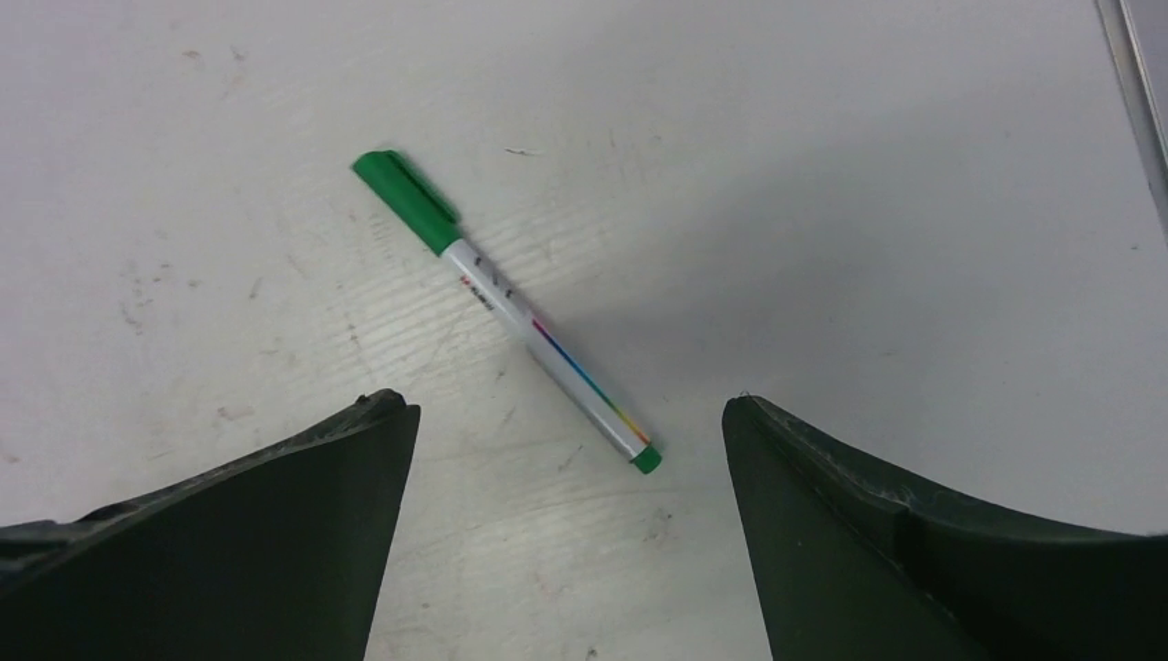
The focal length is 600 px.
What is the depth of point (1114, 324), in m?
0.190
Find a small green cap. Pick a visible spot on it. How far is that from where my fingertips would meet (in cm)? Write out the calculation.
Where the fingertips would meet: at (567, 403), depth ≈ 14.9 cm
Small green cap: at (383, 168), depth ≈ 19.8 cm
Ahead = object depth - fingertip depth = 19.8 - 14.9 = 4.9 cm
Right of the fingertips ≈ -6.2 cm
Down from the fingertips ≈ -7.2 cm
Total distance = √(ahead² + right² + down²) = √(4.9² + (-6.2)² + (-7.2)²) = 10.7 cm
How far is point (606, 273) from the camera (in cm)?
20.3
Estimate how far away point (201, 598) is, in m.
0.065
